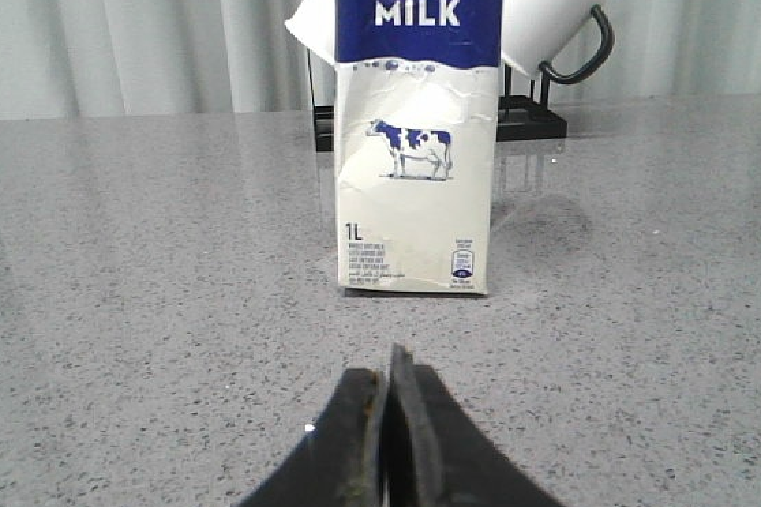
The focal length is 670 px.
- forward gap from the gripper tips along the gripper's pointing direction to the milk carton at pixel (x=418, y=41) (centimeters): 20.0
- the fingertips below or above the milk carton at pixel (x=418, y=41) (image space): below
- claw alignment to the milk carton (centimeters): right: 1.7; up: 5.8
